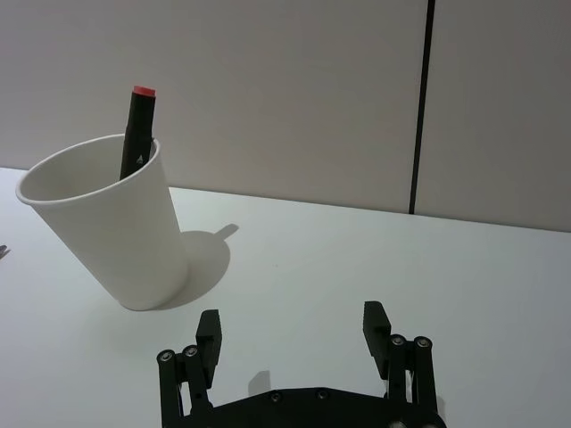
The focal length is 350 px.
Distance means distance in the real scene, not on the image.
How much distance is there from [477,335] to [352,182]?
0.160 metres

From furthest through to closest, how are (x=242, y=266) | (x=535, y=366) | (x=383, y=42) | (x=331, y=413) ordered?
(x=242, y=266)
(x=383, y=42)
(x=535, y=366)
(x=331, y=413)

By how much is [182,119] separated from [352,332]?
267 millimetres

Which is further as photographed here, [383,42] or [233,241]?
[233,241]

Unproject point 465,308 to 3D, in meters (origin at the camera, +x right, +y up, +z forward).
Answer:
(0.119, -0.062, 0.231)

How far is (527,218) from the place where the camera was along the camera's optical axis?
0.276 m

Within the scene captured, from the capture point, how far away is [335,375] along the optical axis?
0.213 meters

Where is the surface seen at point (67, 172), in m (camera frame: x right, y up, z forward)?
(-0.154, 0.030, 0.247)

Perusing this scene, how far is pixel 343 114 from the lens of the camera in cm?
28.6

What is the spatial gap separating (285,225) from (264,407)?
0.709ft

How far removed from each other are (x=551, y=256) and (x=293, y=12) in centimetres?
25.3

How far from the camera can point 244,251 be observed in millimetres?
303

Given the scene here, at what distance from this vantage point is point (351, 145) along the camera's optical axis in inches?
11.77

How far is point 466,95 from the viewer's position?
239mm

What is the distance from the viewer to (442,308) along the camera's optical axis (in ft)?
0.766

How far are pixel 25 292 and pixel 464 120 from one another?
39.7cm

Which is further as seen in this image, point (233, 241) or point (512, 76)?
point (233, 241)

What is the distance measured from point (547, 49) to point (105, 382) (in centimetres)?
34.8

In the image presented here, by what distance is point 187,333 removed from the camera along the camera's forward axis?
252mm

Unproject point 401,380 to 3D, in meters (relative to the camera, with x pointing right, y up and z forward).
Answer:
(0.043, -0.062, 0.130)

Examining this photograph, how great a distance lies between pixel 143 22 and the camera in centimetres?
30.9

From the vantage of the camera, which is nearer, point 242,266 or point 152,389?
point 152,389

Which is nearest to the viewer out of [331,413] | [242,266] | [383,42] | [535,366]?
[331,413]
